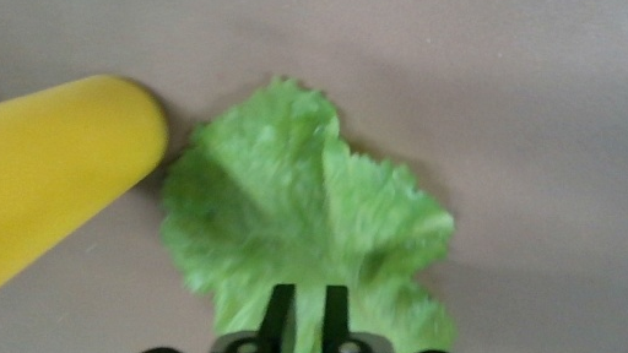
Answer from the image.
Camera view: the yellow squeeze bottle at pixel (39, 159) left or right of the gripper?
It's left for the yellow squeeze bottle at pixel (39, 159).

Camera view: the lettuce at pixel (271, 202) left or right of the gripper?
It's left for the lettuce at pixel (271, 202).

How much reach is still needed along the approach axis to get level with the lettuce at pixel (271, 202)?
4.1 cm or so.

